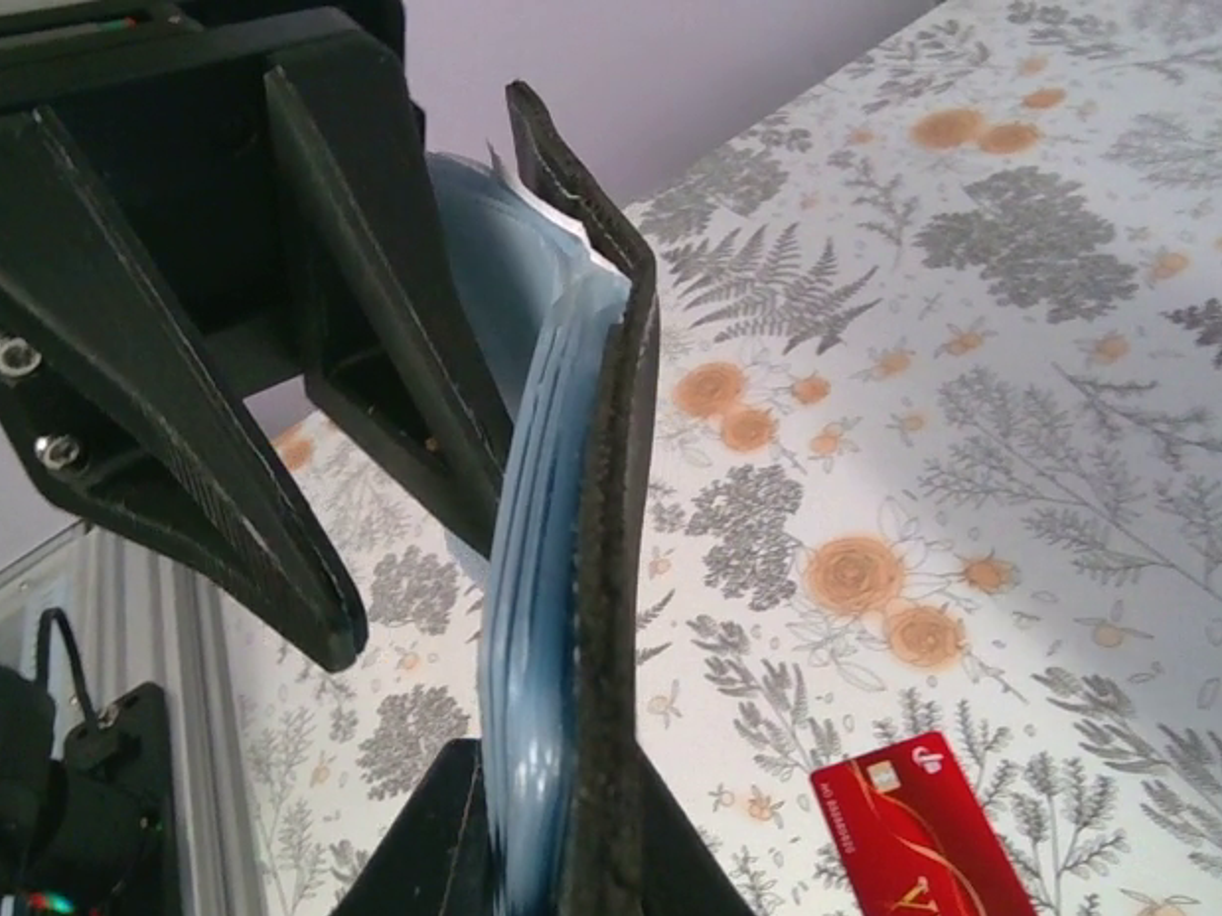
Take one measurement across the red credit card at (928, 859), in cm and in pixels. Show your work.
Real size ≈ 5.4 cm
Edge pixels: (853, 890), (994, 833)
Size in pixels = √((994 - 853)² + (890 - 833)²) = 152 px
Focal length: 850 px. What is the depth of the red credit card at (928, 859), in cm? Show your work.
Distance = focal length · real size / size in pixels = 850 · 5.4 / 152 = 30.2 cm
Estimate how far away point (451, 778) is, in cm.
8.0
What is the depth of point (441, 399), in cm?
11.7
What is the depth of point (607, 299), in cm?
9.4
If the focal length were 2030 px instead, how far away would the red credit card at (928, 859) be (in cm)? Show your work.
Distance = focal length · real size / size in pixels = 2030 · 5.4 / 152 = 72.1 cm
